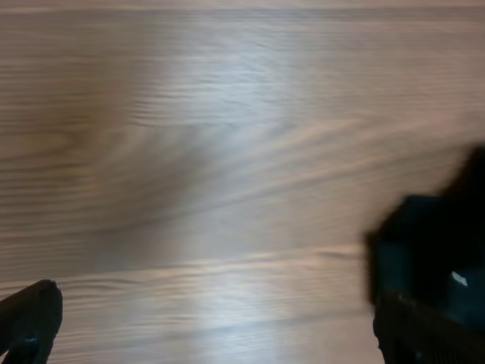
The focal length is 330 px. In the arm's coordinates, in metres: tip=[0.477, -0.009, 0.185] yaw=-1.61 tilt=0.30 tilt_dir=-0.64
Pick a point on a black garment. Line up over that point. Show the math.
Black garment: pixel (458, 241)
Where the gripper would land: (180, 176)
Gap right in the image ~ 0.256 m
Gap up in the image ~ -0.062 m
Image right, in the arm's axes = (cos(yaw), sin(yaw)) = (cos(-1.61), sin(-1.61)) = (-0.039, -0.999)
Image up, in the arm's axes = (-sin(yaw), cos(yaw)) = (0.999, -0.039)
Move = gap right * image right + gap up * image up = 0.256 * (-0.039, -0.999) + (-0.062) * (0.999, -0.039) = (-0.072, -0.253) m
New position = tip + move = (0.477, -0.009) + (-0.072, -0.253) = (0.405, -0.262) m
Distance to move = sqrt((-0.072)**2 + (-0.253)**2) = 0.263 m
Lined up already (within 0.02 m)? 0.263 >= 0.02, so no
